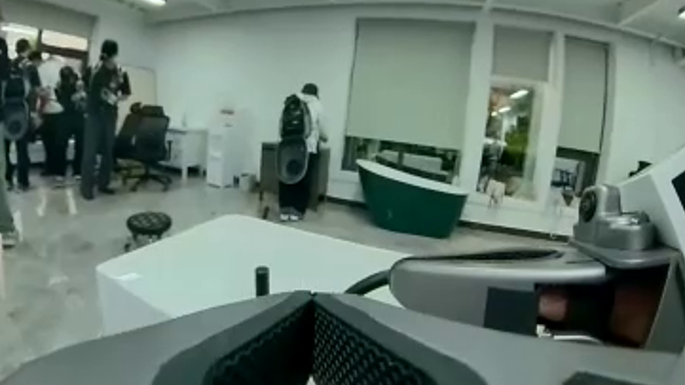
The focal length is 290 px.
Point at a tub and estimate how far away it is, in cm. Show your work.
Position in the image: (412, 205)
Edges: (363, 190), (457, 218)
Span in pixels = sqrt((457 - 363)**2 + (218 - 190)**2) = 98 px
True span ~ 105.6 cm
Depth = focal length * true span / span in pixels = 290 * 105.6 / 98 = 312.5 cm
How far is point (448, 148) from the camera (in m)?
3.458
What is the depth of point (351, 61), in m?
3.748
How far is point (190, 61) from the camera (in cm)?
461.6
